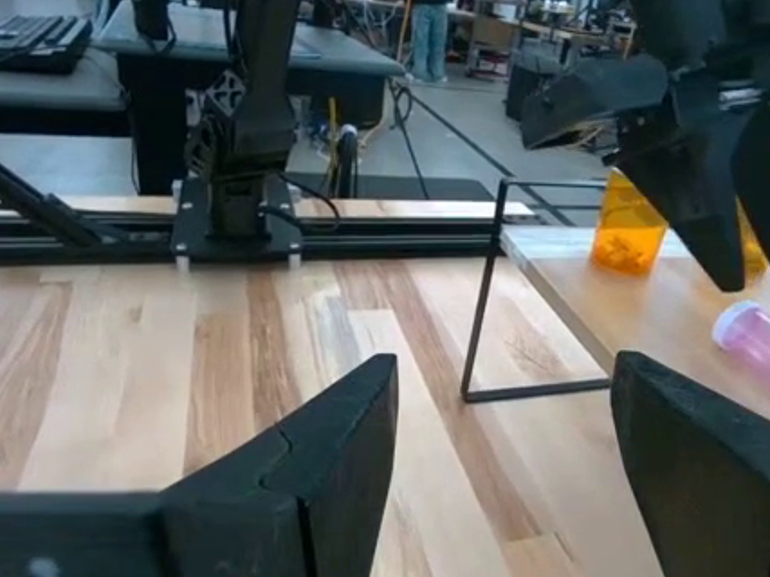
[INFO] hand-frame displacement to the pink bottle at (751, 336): Right 13.6 centimeters / down 7.1 centimeters / forward 16.2 centimeters.
